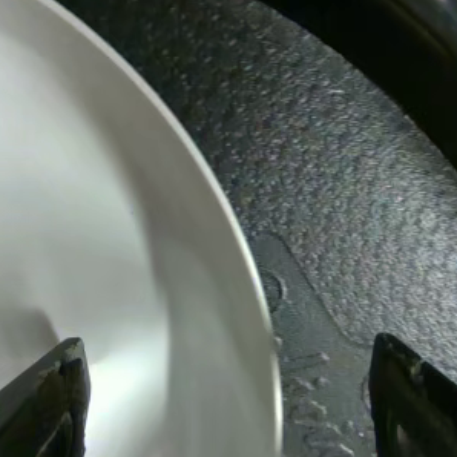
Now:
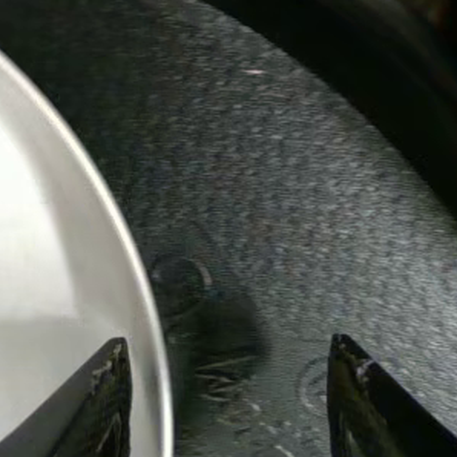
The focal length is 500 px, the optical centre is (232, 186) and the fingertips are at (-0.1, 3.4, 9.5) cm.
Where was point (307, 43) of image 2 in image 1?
[385, 67]
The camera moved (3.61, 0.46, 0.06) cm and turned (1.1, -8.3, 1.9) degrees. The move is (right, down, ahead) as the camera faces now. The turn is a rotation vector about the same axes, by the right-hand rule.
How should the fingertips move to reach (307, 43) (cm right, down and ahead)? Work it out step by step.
Match in image 1: (385, 67)
Lens distortion: small
Without the rotation = (385, 67) rotated by (-1.1, 8.3, -1.9) degrees = (463, 64)
Shift in x = 463 - 307 = 156 px
Pixels from centre = 463 - 232 = 231 px
Depth = (focal length * move right - pixels from centre * move ahead) / shift = (500 * 3.61 - 231 * 0.06) / 156 = (1805 - 13.86) / 156 = 1791.14 / 156 = 11.5 cm
Right of the camera = (x - centre x) * depth / focal length = (307 - 232) * 11.5 / 500 = 1.7 cm
Down from the camera = (y - centre y) * depth / focal length = (43 - 186) * 11.5 / 500 = -3.3 cm
Offset = (right, down, depth) - fingertips = (1.7, -3.3, 11.5) - (-0.1, 3.4, 9.5) = (1.8, -6.7, 2.0) cm
Between the fingers? no
